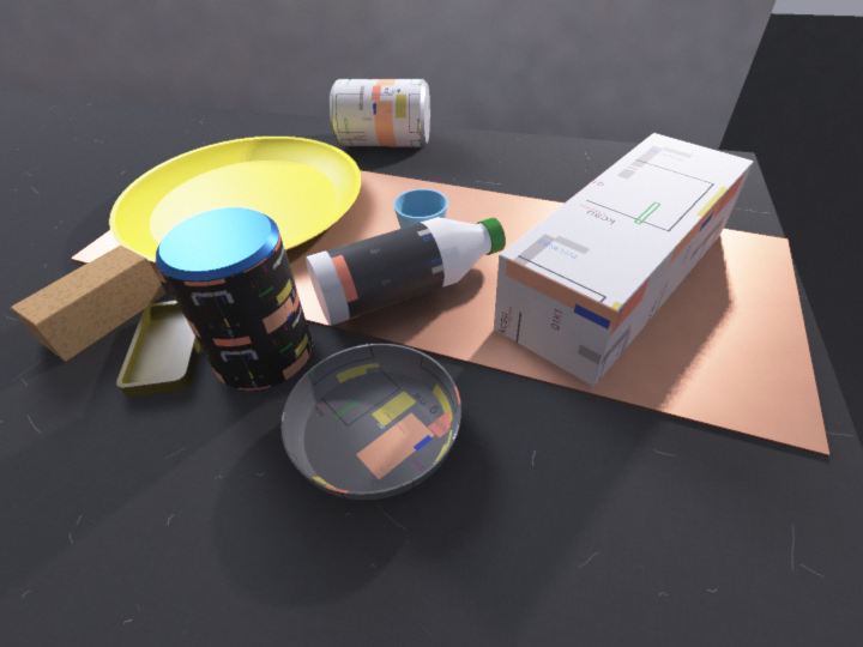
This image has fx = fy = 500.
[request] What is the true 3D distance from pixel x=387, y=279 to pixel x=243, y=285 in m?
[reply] about 0.113 meters
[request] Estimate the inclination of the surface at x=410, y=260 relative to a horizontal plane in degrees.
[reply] about 48 deg
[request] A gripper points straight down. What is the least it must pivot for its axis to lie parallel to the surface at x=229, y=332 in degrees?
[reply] about 0 deg
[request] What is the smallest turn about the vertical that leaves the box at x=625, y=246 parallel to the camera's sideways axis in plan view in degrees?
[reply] about 48 deg
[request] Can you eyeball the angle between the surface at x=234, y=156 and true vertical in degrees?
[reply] about 63 deg
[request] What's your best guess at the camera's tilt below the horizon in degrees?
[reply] about 45 deg
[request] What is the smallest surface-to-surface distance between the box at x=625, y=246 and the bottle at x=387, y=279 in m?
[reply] about 0.038 meters
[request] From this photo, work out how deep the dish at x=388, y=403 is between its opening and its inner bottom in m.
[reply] about 0.020 meters
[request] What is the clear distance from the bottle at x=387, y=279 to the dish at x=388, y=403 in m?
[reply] about 0.034 meters
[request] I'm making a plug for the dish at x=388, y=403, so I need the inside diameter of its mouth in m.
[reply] about 0.110 meters
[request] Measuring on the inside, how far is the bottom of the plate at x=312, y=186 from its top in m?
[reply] about 0.015 meters
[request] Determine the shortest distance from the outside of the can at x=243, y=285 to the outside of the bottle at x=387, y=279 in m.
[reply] about 0.016 meters
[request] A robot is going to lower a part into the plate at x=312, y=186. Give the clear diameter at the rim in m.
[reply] about 0.241 meters
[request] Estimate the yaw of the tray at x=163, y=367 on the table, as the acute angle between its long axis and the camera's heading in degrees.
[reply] about 6 deg
